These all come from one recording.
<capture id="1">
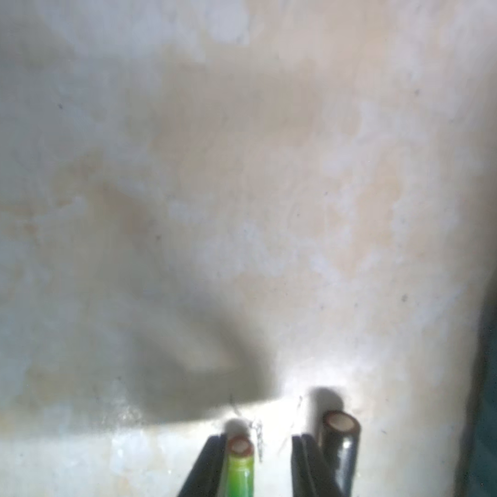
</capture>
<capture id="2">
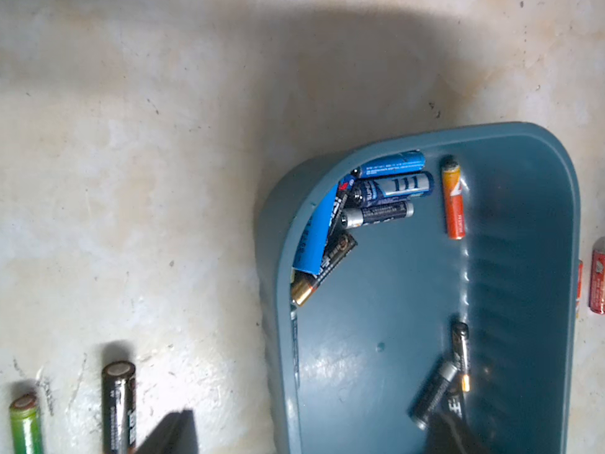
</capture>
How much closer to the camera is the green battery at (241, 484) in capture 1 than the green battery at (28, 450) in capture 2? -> 6.8 cm.
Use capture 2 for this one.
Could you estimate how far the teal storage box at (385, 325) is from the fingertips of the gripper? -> 15.8 cm.
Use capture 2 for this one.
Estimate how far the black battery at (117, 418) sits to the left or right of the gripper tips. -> 8.7 cm left.
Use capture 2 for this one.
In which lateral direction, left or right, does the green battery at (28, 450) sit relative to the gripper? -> Left.
